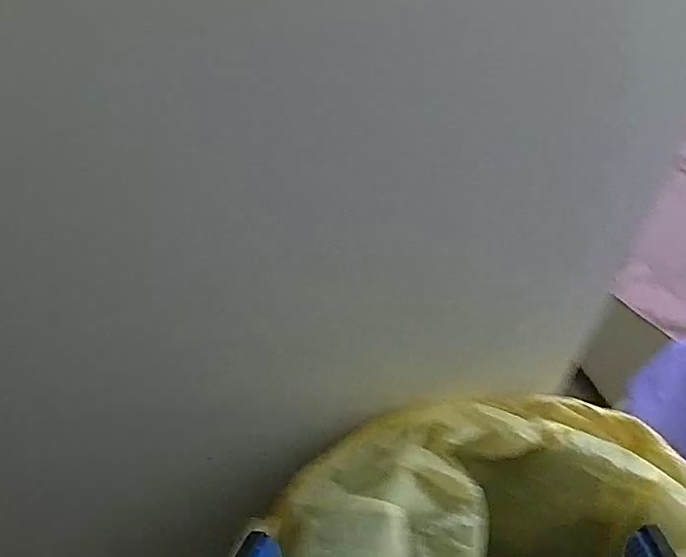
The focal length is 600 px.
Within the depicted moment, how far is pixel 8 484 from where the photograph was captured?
0.741 feet

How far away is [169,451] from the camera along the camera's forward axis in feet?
0.799

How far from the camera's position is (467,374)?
27.4cm

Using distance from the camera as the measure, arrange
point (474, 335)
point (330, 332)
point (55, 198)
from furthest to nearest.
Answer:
1. point (474, 335)
2. point (330, 332)
3. point (55, 198)

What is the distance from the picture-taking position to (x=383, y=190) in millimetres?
208

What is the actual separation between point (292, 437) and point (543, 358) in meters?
0.129

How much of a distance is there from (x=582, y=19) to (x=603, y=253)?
113mm

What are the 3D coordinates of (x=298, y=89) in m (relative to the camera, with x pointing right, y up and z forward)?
(-0.015, 0.059, 0.180)

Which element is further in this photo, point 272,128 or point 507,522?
point 507,522

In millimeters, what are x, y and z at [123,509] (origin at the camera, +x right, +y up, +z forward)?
(-107, -102, 254)

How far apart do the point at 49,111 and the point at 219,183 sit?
0.061 metres

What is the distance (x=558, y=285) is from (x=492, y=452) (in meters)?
0.089

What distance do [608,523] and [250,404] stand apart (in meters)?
0.186

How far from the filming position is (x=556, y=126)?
0.212m

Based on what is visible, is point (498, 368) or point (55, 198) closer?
point (55, 198)

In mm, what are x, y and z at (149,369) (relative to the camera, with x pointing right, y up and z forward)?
(-74, -32, 219)

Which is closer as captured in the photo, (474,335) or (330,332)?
(330,332)

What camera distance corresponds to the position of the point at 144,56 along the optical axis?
0.526 ft

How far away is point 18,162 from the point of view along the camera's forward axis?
0.538 feet

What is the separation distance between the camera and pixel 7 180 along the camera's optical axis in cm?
16.5

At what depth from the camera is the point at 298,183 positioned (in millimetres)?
198

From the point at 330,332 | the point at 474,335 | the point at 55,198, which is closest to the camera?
the point at 55,198

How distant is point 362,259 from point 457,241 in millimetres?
38
